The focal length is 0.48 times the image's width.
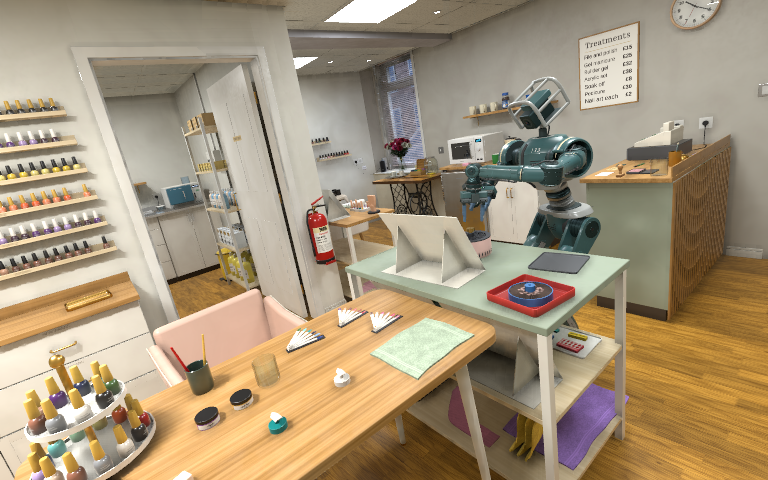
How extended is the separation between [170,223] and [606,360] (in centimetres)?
485.0

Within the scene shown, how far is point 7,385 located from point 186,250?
3.274 m

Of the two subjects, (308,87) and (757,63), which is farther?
(308,87)

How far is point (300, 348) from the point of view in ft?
4.142

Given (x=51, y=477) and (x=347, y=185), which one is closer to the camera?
(x=51, y=477)

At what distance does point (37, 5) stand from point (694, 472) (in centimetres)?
359.8

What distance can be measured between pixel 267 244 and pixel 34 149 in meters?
1.692

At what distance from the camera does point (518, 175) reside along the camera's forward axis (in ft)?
4.886

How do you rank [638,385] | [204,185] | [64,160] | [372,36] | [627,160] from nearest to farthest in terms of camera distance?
[638,385] < [64,160] < [627,160] < [372,36] < [204,185]

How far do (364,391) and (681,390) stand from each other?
1.704m

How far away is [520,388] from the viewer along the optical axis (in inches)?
52.32

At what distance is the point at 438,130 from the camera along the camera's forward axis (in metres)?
5.005

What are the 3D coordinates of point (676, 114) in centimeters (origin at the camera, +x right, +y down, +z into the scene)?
(235.6, -101.1, 305.7)

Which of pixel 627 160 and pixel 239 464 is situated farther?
pixel 627 160

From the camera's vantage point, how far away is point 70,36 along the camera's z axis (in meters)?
2.008

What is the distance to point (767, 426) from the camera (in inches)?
60.99

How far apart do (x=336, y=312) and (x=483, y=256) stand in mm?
681

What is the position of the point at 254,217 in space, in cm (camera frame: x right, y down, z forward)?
(-117.2, -20.4, 343.3)

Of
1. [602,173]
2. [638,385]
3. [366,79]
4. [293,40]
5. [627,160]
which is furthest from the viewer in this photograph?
[366,79]

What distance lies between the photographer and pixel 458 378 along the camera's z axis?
121.9 centimetres

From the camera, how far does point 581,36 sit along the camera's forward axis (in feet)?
11.185

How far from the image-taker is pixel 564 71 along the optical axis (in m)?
3.605

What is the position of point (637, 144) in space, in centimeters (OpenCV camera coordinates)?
(182.7, -68.8, 273.5)
